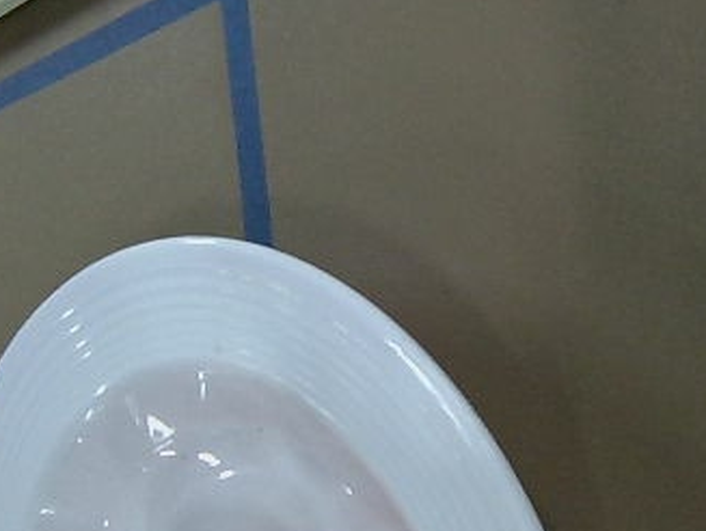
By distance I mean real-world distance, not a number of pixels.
**Question:** For the log: distance between the point at column 661, row 52 and the point at column 85, row 55? Round it.
**Answer:** 8 inches

**Question:** Give me the range from the camera to the point at column 646, row 387. Round it.
**Answer:** 8 inches

**Question:** depth from camera for the point at column 158, row 104
Round it.
**Answer:** 12 inches

**Question:** Quick one: how much further out is the point at column 59, row 273 than the point at column 288, row 296? Round it.
**Answer:** 4 inches

**Question:** What's the camera's distance to the point at column 85, row 55? Round it.
**Answer:** 13 inches

**Question:** Find the depth of the point at column 661, row 52. Round it.
**Answer:** 8 inches

